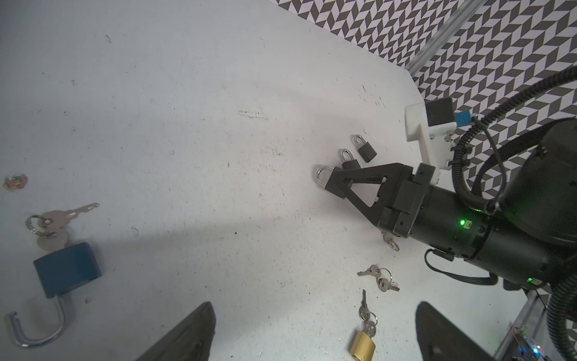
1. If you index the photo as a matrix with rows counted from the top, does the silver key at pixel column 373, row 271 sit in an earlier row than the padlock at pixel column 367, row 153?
no
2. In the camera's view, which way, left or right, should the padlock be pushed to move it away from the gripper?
right
